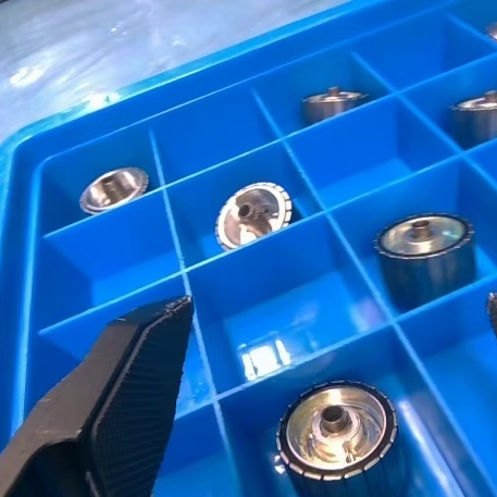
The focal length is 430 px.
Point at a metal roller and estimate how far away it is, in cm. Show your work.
Pixel: (337, 437)
Edges: (286, 466), (400, 440)
Size in the image = √((400 − 286)² + (466 − 440)²) = 117 px
Physical size ≈ 3.0 cm
Depth = focal length × physical size / size in the image = 430 × 3.0 / 117 = 11.0 cm
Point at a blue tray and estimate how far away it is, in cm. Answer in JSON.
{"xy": [294, 303], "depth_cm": 16.8}
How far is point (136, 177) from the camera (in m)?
0.195
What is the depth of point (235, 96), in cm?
19.8
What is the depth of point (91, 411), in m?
0.061
